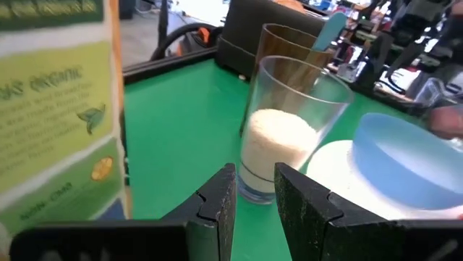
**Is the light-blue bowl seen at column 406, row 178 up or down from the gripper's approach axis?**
down

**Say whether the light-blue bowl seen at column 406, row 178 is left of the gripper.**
Nope.

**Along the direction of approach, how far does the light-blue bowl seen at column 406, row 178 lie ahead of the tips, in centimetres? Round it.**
16

